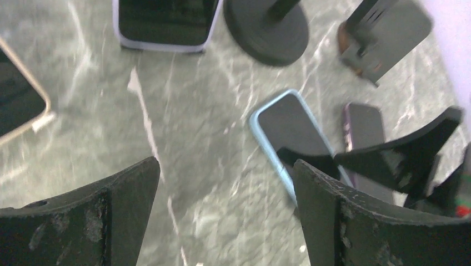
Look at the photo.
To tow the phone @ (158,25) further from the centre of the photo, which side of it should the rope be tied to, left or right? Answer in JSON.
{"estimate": "left"}
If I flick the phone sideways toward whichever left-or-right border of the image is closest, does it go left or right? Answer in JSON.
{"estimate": "left"}
